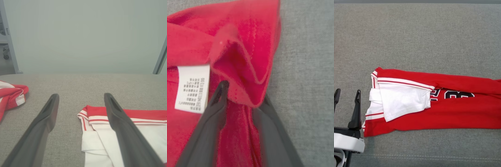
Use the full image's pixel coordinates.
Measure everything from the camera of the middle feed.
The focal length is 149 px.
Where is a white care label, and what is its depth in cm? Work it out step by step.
Pixel: (192, 89)
Endpoints: (190, 112), (194, 66)
Apparent size = √((194 - 190)² + (112 - 66)²) = 46 px
Physical size ≈ 3.0 cm
Distance from the camera = focal length × physical size / apparent size = 149 × 3.0 / 46 = 9.7 cm
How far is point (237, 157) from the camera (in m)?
0.085
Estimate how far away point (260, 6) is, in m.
0.093
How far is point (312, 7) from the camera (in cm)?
9.7
